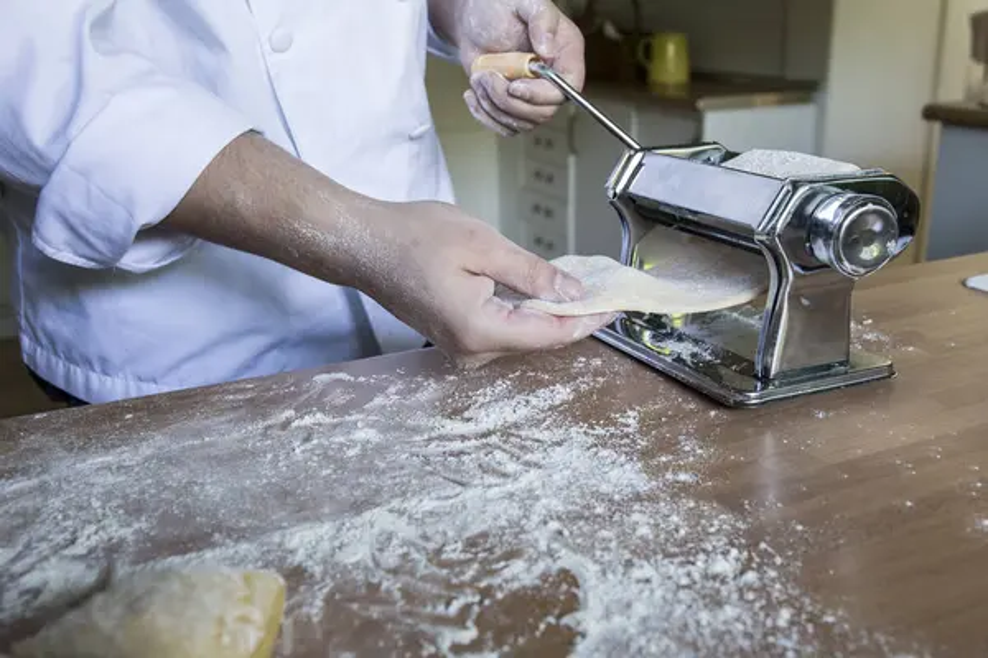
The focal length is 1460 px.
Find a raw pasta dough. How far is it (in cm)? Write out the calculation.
Location: (664, 277)
Edges: (522, 303), (766, 267)
Size in the image = √((766 - 522)² + (303 - 267)²) = 247 px
Actual size ≈ 16.8 cm
Distance from the camera = focal length · actual size / size in the image = 1460 · 16.8 / 247 = 99.3 cm
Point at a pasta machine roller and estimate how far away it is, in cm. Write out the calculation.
Location: (779, 240)
Edges: (516, 76), (894, 372)
Size in the image = √((894 - 516)² + (372 - 76)²) = 480 px
Actual size ≈ 31.1 cm
Distance from the camera = focal length · actual size / size in the image = 1460 · 31.1 / 480 = 94.6 cm
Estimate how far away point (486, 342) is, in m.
0.858
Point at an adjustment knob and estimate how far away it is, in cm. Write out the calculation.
Location: (855, 234)
Edges: (810, 231), (898, 236)
Size in the image = √((898 - 810)² + (236 - 231)²) = 88 px
Actual size ≈ 5.4 cm
Distance from the camera = focal length · actual size / size in the image = 1460 · 5.4 / 88 = 89.6 cm
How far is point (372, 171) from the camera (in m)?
1.138
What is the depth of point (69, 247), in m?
0.927
